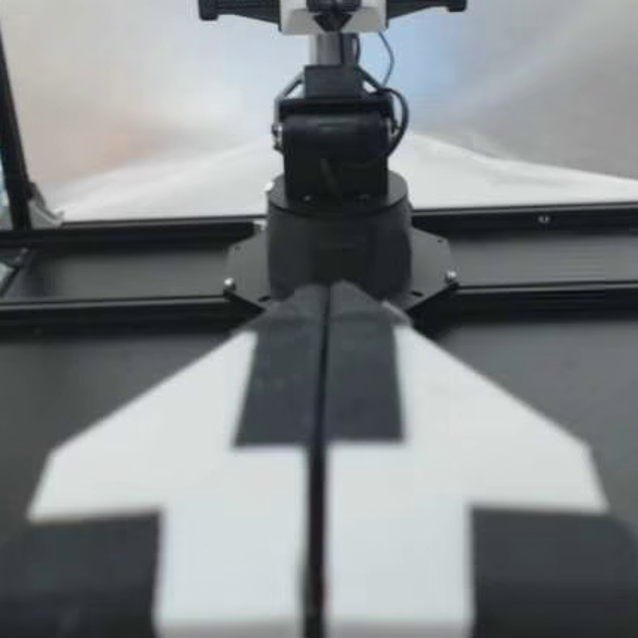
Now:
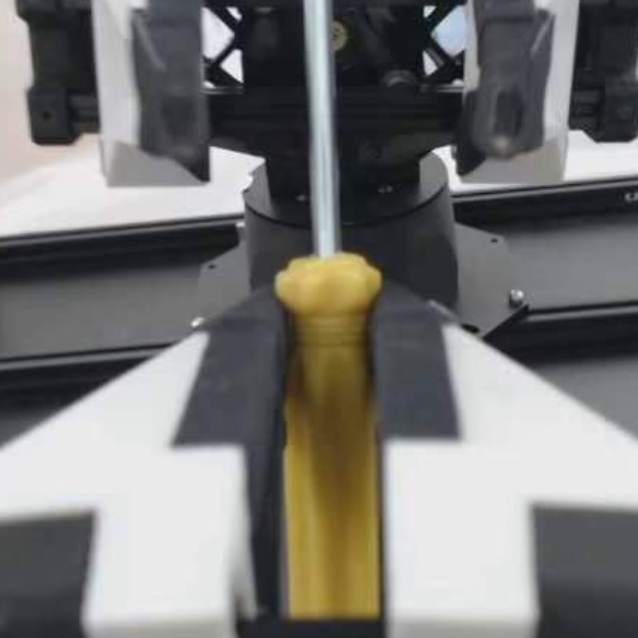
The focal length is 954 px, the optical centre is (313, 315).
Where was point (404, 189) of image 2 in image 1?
[377, 196]
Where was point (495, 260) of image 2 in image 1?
[439, 254]
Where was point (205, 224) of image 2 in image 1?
[229, 221]
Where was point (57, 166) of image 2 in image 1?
[114, 173]
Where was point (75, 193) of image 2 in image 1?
[129, 193]
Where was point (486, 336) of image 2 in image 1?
[427, 299]
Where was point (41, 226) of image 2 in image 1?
[104, 215]
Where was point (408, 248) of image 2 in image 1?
[377, 235]
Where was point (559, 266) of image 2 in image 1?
[485, 263]
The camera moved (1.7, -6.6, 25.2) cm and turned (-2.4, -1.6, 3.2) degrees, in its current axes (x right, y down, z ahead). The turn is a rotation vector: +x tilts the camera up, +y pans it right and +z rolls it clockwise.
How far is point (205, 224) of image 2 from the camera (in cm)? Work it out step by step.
Match in image 1: (229, 221)
Lens distortion: small
Corrected for the turn = (229, 221) rotated by (2.4, 1.6, -3.2) degrees = (249, 185)
Disparity in x = 249 - 205 = 44 px
Pixels from centre = 249 - 313 = -64 px
Depth = (focal length * move right - pixels from centre * move ahead) / disparity = (954 * 1.7 - (-64) * 25.2) / 44 = (1621.8 - (-1612.8)) / 44 = 3234.6 / 44 = 73.5 cm
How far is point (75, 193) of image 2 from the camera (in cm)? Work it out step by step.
Match in image 1: (129, 193)
Lens distortion: small
Corrected for the turn = (129, 193) rotated by (2.4, 1.6, -3.2) degrees = (148, 163)
Disparity in x = 148 - 75 = 73 px
Pixels from centre = 148 - 313 = -165 px
Depth = (focal length * move right - pixels from centre * move ahead) / disparity = (954 * 1.7 - (-165) * 25.2) / 73 = (1621.8 - (-4158)) / 73 = 5779.8 / 73 = 79.2 cm
